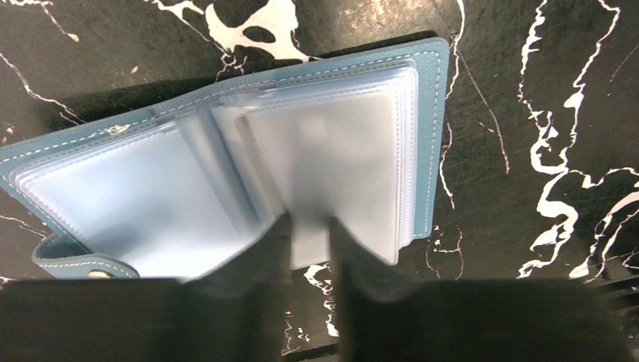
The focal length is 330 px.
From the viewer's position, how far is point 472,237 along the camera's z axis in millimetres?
186

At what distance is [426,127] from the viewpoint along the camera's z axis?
0.128m

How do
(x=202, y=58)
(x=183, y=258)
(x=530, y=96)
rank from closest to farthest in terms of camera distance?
(x=202, y=58), (x=530, y=96), (x=183, y=258)

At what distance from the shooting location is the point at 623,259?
218 millimetres

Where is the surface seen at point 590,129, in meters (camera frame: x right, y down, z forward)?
(0.121, -0.024, 0.141)

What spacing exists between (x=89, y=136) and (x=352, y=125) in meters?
0.093

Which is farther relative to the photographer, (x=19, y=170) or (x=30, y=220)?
(x=30, y=220)

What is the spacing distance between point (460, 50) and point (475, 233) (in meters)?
0.110

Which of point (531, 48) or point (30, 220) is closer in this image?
point (531, 48)

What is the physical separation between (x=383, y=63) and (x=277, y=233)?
0.229 ft

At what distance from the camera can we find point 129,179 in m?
0.123

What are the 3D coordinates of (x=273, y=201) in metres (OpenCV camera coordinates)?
(-0.017, 0.007, 0.138)

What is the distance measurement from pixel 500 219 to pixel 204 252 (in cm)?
15.6

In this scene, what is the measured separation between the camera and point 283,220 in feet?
0.447

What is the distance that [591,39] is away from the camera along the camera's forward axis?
114 millimetres

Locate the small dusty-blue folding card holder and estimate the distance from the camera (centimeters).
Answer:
(136,189), 12.6 centimeters

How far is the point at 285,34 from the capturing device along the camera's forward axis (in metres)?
0.104

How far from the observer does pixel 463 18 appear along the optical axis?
0.105 m
